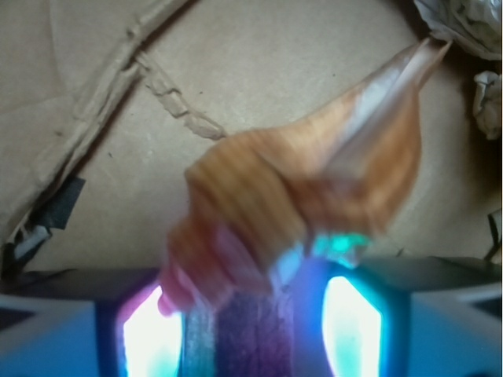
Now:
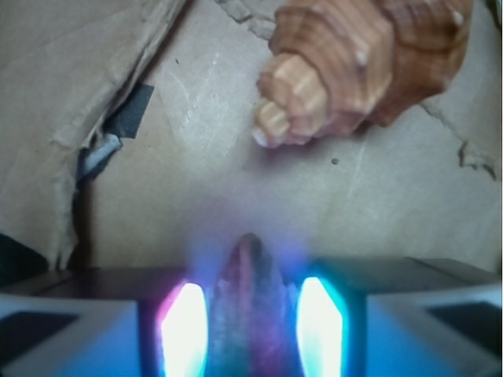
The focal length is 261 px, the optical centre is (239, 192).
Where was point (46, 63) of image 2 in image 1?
out of view
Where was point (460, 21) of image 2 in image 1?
moved
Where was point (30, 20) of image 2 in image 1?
out of view
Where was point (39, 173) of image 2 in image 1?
out of view
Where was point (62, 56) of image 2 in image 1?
out of view
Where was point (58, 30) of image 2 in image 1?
out of view
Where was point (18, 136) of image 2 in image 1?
out of view
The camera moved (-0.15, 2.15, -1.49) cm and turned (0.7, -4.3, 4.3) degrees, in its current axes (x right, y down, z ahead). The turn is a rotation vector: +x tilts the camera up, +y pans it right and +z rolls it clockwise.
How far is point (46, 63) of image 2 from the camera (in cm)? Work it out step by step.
In image 1: out of view, so can't triangulate
Depth by eye ≈ 6.2 cm
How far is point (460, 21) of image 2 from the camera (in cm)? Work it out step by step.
In image 1: it moved, so can't triangulate
Depth by eye ≈ 3.2 cm
